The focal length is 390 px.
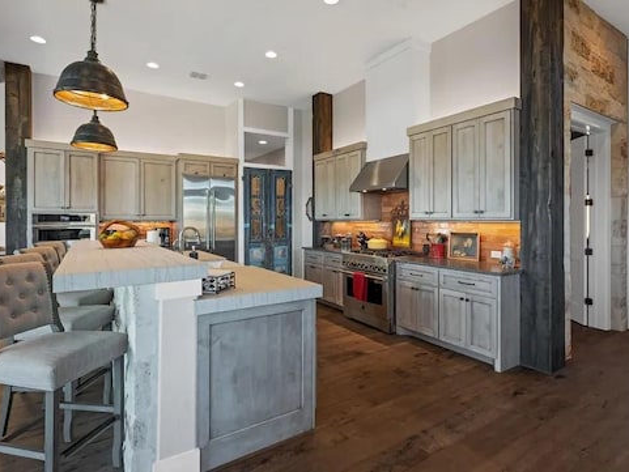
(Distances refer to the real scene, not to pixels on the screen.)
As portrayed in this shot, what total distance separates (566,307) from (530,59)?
2.45 meters

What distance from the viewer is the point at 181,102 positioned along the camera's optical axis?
7.29m

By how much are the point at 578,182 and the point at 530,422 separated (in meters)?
3.65

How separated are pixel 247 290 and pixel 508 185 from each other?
2877mm

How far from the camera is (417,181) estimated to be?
4.80 metres

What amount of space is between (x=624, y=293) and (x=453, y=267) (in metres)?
2.62

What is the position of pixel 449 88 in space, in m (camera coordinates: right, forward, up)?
(1.71, 4.82, 1.87)

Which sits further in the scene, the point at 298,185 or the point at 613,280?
the point at 298,185

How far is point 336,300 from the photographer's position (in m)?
6.05

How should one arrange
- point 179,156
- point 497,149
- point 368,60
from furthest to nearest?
1. point 179,156
2. point 368,60
3. point 497,149

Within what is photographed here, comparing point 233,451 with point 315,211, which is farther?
point 315,211

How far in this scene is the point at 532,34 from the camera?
11.9ft

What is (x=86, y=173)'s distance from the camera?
617cm

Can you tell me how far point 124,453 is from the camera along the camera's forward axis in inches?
87.2

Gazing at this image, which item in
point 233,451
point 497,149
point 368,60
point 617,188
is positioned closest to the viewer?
point 233,451

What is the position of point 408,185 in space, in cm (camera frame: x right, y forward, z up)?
(124, 502, 67)

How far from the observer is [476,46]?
4.46m

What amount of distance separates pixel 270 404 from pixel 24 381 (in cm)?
125

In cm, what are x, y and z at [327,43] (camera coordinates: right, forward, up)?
(18, 509, 254)

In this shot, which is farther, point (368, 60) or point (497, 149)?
point (368, 60)

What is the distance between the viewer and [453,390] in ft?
10.5

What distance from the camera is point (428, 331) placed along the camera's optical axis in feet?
14.0

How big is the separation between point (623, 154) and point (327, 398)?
467 centimetres
